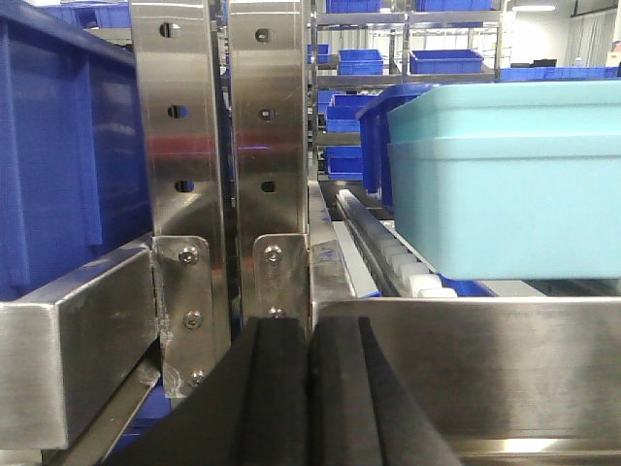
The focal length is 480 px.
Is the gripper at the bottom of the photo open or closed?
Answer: The gripper is closed.
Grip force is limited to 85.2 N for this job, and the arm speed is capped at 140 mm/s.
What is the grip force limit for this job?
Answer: 85.2 N
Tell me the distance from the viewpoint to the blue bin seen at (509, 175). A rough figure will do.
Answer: 33 cm
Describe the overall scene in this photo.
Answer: The photo shows an industrial or warehouse-like space with shiny metal framework and a roller track in the foreground. Plastic bins in shades of blue sit close by on both sides, and more blue bins are stacked on metal shelving in the background. Dark gripper fingers reach in from the bottom edge.
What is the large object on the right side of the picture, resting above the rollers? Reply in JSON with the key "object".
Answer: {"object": "light blue plastic bin"}
